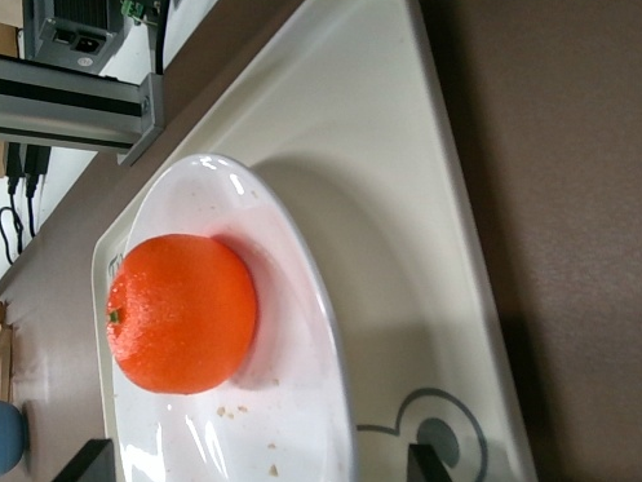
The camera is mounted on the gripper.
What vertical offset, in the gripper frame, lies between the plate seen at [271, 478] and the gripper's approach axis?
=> 4.2 centimeters down
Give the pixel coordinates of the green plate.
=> I don't see the green plate anywhere in the frame.
